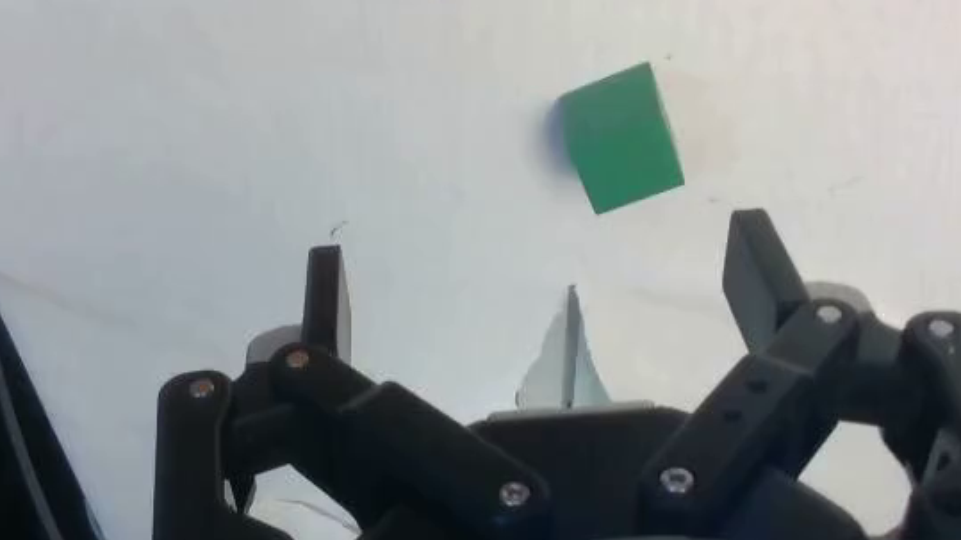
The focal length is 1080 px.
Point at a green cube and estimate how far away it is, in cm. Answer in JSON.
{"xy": [623, 136], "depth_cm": 56.4}
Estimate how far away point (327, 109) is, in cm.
60.3
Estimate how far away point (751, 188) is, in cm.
63.6
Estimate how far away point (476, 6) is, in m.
0.556
